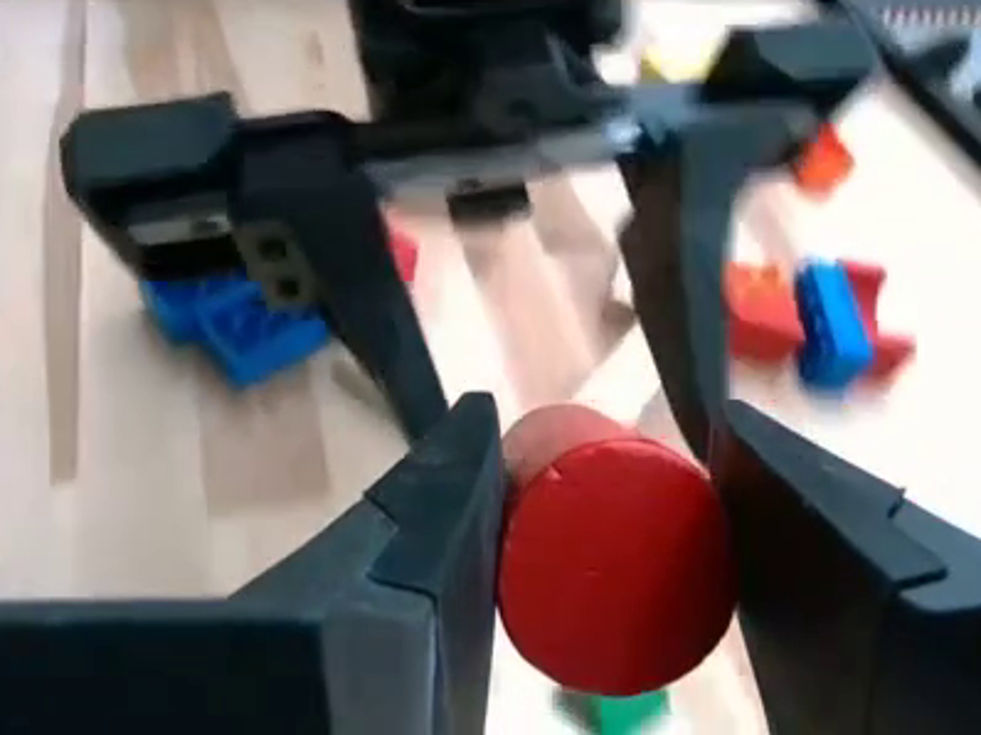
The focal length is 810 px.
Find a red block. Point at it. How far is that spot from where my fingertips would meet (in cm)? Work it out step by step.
Where the fingertips would meet: pixel (618, 432), depth ≈ 10.9 cm
Red block: pixel (617, 575), depth ≈ 9.0 cm
Ahead = object depth − fingertip depth = 9.0 − 10.9 = -1.9 cm
Right of the fingertips ≈ -0.2 cm
Down from the fingertips ≈ 1.3 cm
Distance = √(ahead² + right² + down²) = √((-1.9)² + (-0.2)² + 1.3²) = 2.3 cm
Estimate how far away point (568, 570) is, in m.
0.089
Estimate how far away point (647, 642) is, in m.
0.091
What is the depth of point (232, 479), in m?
0.309
